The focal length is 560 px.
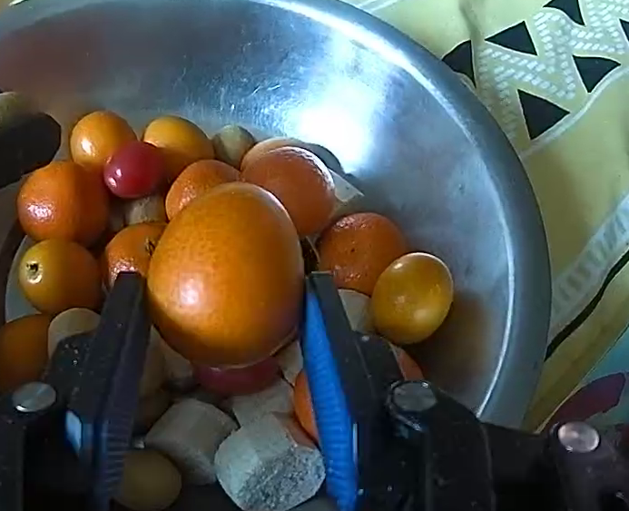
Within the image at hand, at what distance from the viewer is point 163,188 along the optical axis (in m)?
0.254

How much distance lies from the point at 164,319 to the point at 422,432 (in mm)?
58

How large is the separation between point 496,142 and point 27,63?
22.6 cm

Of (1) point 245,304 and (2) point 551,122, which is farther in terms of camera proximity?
(2) point 551,122

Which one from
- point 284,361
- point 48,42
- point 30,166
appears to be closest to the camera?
point 30,166

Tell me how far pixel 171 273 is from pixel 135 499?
0.384 ft

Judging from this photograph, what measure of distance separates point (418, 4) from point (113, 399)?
35.8cm

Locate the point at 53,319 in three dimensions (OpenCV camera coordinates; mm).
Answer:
(-104, 29, 207)

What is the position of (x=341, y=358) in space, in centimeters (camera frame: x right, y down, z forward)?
(0.5, 1.8, 9.5)

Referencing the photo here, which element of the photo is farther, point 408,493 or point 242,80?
point 242,80

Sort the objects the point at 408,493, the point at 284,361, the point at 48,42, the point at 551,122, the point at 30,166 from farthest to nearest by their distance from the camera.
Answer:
the point at 551,122 > the point at 48,42 > the point at 284,361 > the point at 30,166 > the point at 408,493

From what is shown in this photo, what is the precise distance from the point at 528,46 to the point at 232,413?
0.310 m

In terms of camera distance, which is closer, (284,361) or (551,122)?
(284,361)

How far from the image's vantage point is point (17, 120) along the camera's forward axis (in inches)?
6.19

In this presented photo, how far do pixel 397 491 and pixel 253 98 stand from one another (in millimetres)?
243

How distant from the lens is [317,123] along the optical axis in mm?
281

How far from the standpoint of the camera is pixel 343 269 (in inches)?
9.44

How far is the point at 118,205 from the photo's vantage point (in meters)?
0.251

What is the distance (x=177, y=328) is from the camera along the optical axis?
0.109m

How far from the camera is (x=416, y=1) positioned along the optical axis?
364mm

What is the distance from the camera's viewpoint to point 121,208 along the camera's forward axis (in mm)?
251

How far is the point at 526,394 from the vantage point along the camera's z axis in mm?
177

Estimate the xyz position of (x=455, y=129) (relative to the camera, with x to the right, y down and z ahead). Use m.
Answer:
(0.064, -0.054, 0.239)
